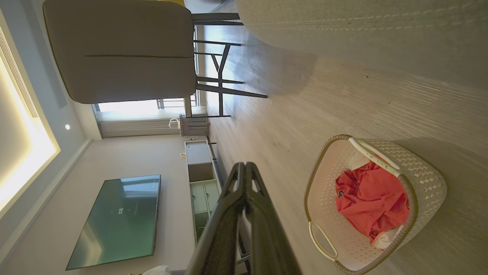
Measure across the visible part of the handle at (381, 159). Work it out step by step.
True size ≈ 10.7 cm
Endpoints: (349, 137), (400, 173)
Apparent size = sqrt((400 - 349)^2 + (173 - 137)^2) = 62 px
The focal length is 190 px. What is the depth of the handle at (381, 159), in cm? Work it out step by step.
Distance from the camera = focal length * true size / apparent size = 190 * 10.7 / 62 = 32.8 cm
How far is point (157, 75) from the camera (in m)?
0.877
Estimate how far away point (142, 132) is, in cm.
350.7
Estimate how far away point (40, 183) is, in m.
2.381
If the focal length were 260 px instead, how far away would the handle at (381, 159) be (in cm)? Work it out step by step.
Distance from the camera = focal length * true size / apparent size = 260 * 10.7 / 62 = 44.9 cm
